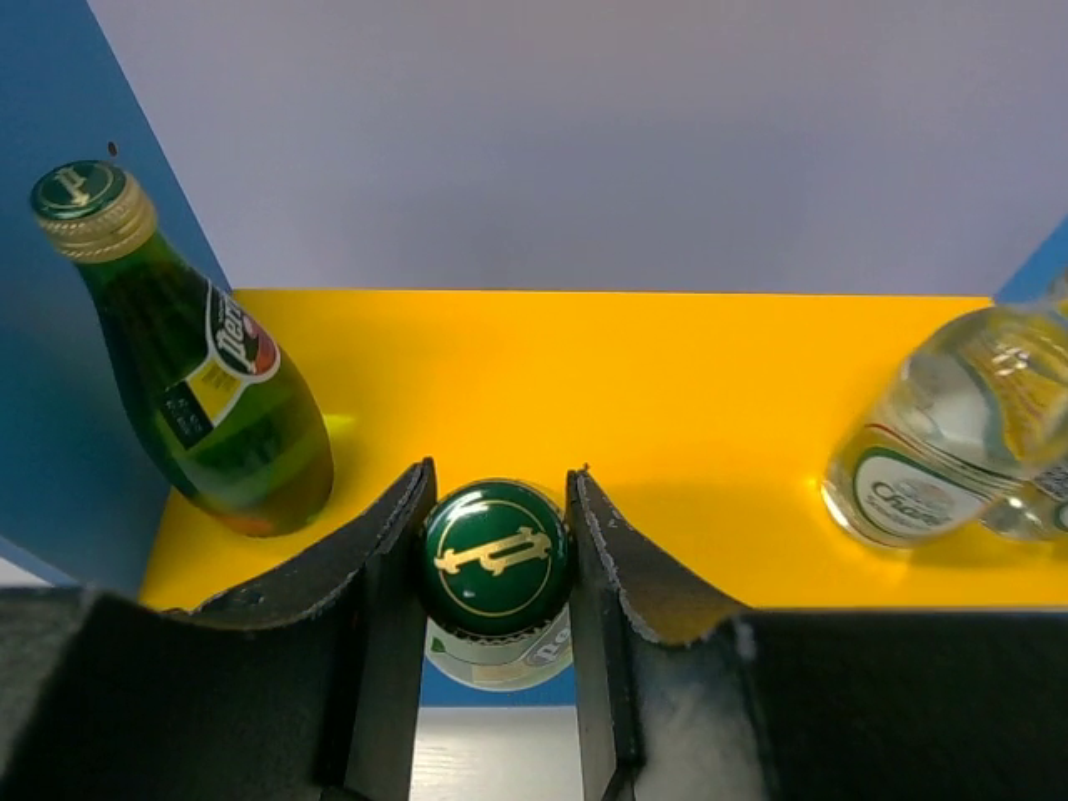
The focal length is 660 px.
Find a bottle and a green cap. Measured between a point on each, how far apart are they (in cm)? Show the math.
Bottle: pixel (221, 408), depth: about 23.4 cm
Green cap: pixel (94, 212), depth: about 17.4 cm
Difference in the image plane: about 5.3 cm
Depth difference = 23.4 - 17.4 = 6.0 cm
Straight-line distance = sqrt(difference in the image plane^2 + depth difference^2) = sqrt(5.3^2 + 6.0^2) = 8.0 cm
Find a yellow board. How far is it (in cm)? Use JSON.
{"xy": [706, 408], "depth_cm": 37.0}
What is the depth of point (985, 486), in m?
0.257
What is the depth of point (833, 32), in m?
0.407
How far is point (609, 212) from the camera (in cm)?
53.2
